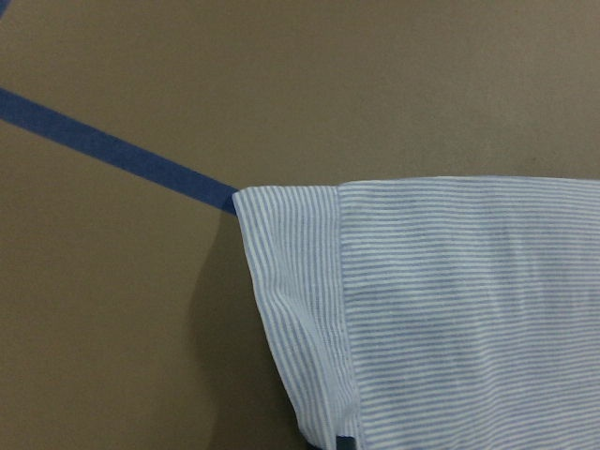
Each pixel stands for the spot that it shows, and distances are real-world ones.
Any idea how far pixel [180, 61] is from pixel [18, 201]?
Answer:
approx. 7.4 cm
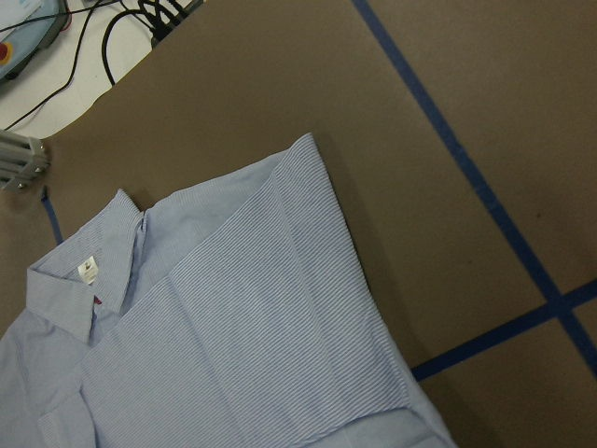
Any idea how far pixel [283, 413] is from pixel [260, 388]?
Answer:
approx. 2.7 cm
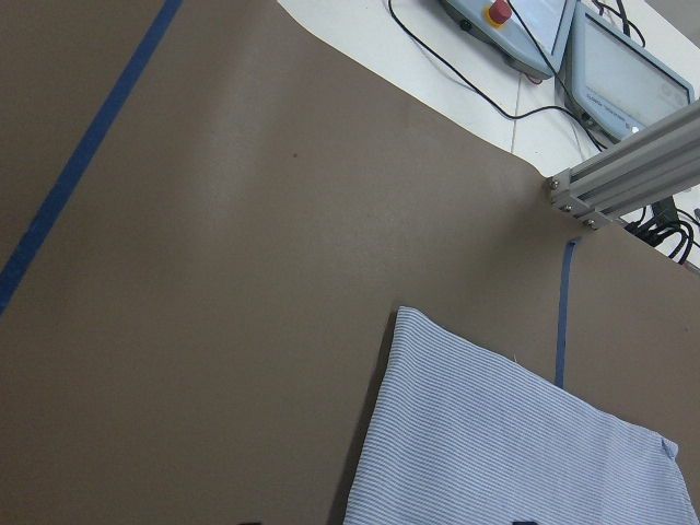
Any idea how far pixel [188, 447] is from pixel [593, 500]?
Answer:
approx. 32.2 cm
